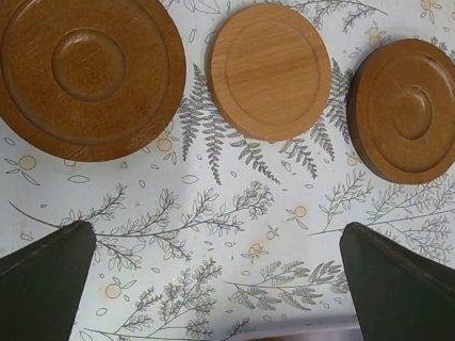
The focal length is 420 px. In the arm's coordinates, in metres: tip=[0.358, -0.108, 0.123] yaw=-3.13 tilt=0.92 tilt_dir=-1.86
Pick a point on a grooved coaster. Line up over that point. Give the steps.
Grooved coaster: at (82, 63)
Where the gripper would land: (152, 206)
Error right in the image ~ -0.041 m
Error up in the image ~ 0.081 m
Image right, in the arm's axes = (cos(yaw), sin(yaw)) = (cos(-3.13), sin(-3.13)) = (-1.000, -0.012)
Image up, in the arm's axes = (-sin(yaw), cos(yaw)) = (0.012, -1.000)
Move = error right * image right + error up * image up = -0.041 * (-1.000, -0.012) + 0.081 * (0.012, -1.000) = (0.042, -0.081) m
Goal = tip + move = (0.358, -0.108) + (0.042, -0.081) = (0.400, -0.189) m
Length of the move = sqrt(0.042**2 + (-0.081)**2) = 0.091 m
Lined up before the move (within 0.02 m)? 0.091 >= 0.02, so no
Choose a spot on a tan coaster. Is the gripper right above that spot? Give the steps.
Tan coaster: at (270, 63)
Where the gripper would land: (152, 206)
Error right in the image ~ 0.075 m
Error up in the image ~ 0.092 m
Image right, in the arm's axes = (cos(yaw), sin(yaw)) = (cos(-3.13), sin(-3.13)) = (-1.000, -0.012)
Image up, in the arm's axes = (-sin(yaw), cos(yaw)) = (0.012, -1.000)
Move = error right * image right + error up * image up = 0.075 * (-1.000, -0.012) + 0.092 * (0.012, -1.000) = (-0.074, -0.093) m
Goal = tip + move = (0.358, -0.108) + (-0.074, -0.093) = (0.284, -0.201) m
Length of the move = sqrt((-0.074)**2 + (-0.093)**2) = 0.119 m
Lined up (within 0.02 m)? 0.119 >= 0.02, so no
